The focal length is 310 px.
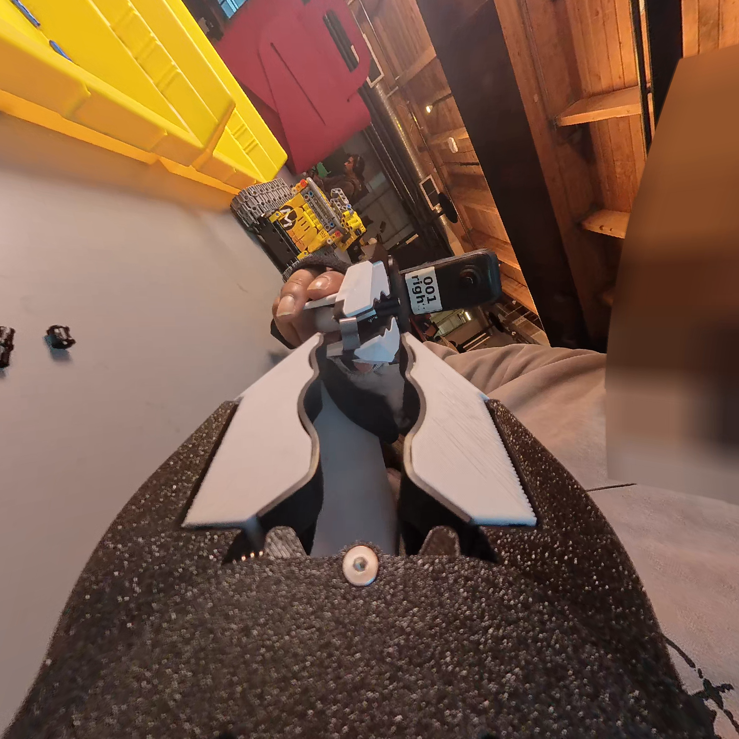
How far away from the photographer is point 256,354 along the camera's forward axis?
0.27 m

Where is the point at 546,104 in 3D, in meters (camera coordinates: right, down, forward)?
(1.851, -2.767, 3.238)

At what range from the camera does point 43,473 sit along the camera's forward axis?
4.14 inches

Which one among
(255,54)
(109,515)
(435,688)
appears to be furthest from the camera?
(255,54)

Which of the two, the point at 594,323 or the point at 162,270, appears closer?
the point at 162,270

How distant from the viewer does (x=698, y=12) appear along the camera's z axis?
205.1 cm

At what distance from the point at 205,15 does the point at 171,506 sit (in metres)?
4.56

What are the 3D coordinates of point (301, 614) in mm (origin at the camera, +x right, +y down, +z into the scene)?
(-10, 37, 46)

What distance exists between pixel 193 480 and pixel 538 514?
2.97 inches

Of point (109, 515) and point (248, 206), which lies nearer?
point (109, 515)

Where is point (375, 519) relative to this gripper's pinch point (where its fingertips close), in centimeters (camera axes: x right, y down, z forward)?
(0.5, 15.3, 13.4)

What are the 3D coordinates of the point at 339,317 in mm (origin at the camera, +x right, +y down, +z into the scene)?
(-15, -26, 153)

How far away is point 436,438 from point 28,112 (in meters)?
0.30

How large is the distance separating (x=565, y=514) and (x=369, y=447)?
1.055 feet

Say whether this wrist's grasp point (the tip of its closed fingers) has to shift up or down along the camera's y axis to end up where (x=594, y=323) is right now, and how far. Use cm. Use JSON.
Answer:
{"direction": "up", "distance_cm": 67.7}

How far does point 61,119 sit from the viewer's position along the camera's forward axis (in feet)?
0.66

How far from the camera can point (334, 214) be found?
0.44m

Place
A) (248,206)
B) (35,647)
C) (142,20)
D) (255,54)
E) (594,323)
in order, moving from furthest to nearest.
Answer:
(594,323)
(255,54)
(248,206)
(142,20)
(35,647)

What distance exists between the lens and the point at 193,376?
0.19 m

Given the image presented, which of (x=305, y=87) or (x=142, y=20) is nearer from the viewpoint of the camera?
(x=142, y=20)

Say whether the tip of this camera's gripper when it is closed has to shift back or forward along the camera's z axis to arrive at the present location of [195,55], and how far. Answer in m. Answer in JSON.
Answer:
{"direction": "forward", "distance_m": 0.125}

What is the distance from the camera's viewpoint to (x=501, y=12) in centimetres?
284.7

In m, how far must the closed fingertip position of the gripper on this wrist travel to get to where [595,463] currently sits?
0.25

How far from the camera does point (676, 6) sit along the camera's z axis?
73.24 inches

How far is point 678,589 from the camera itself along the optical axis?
20.1 cm

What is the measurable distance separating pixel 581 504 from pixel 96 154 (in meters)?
0.36

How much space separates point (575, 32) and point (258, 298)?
14.474 ft
